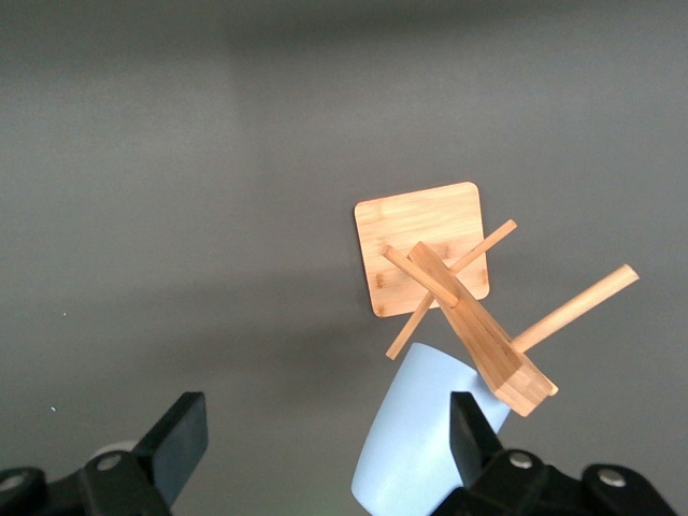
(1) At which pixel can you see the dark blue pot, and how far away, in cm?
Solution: I can't answer that: there isn't a dark blue pot in the photo.
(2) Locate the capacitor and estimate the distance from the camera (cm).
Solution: I can't see the capacitor here.
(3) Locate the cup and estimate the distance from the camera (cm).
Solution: (x=414, y=447), 25.2 cm
